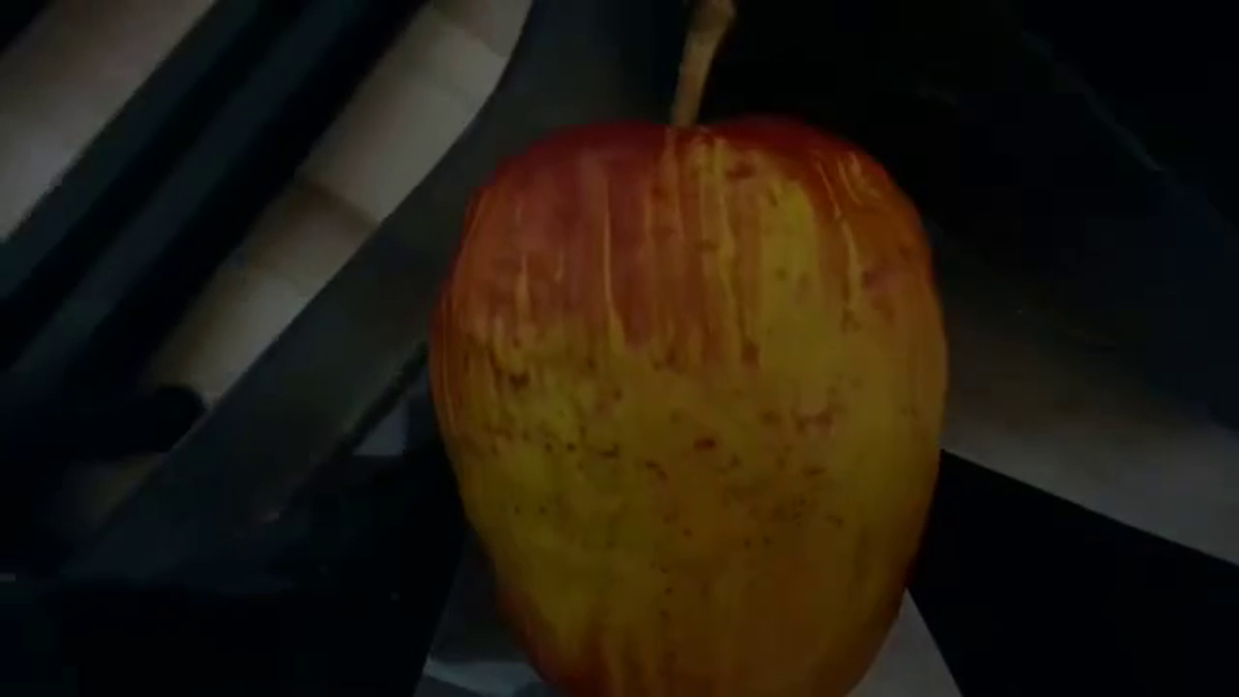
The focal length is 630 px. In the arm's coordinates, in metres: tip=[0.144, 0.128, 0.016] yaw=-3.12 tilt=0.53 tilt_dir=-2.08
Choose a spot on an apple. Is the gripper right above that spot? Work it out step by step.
Apple: at (690, 395)
Where the gripper would land: (681, 462)
Gap right in the picture ≈ -0.014 m
Gap up in the picture ≈ 0.010 m
Picture right, in the arm's axes = (cos(yaw), sin(yaw)) = (cos(-3.12), sin(-3.12)) = (-1.000, -0.022)
Picture up, in the arm's axes = (-sin(yaw), cos(yaw)) = (0.022, -1.000)
Move = gap right · picture right + gap up · picture up = -0.014 · (-1.000, -0.022) + 0.010 · (0.022, -1.000) = (0.014, -0.010) m
Goal = tip + move = (0.144, 0.128) + (0.014, -0.010) = (0.158, 0.118) m
Distance to move = √(0.014² + (-0.010)²) = 0.017 m
Lined up (within 0.02 m)? 0.017 < 0.02, so yes
